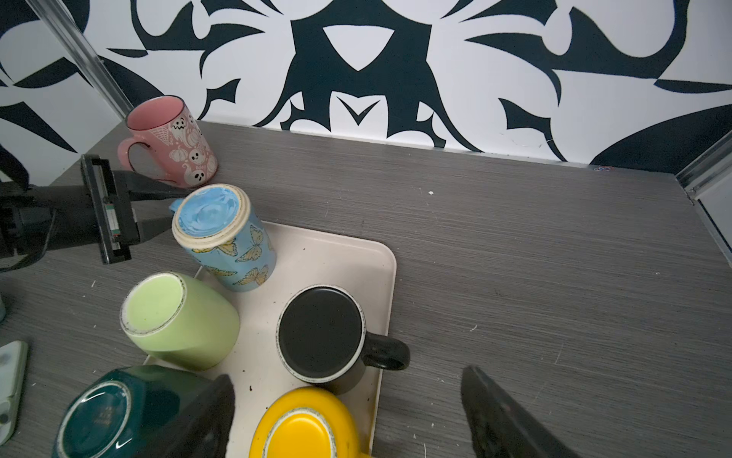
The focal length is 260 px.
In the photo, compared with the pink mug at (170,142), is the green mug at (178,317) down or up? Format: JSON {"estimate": "down"}
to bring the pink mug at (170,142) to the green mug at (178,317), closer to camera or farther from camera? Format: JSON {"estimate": "closer"}
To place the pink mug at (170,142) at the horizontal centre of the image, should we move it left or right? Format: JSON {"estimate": "right"}
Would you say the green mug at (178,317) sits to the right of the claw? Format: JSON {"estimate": false}
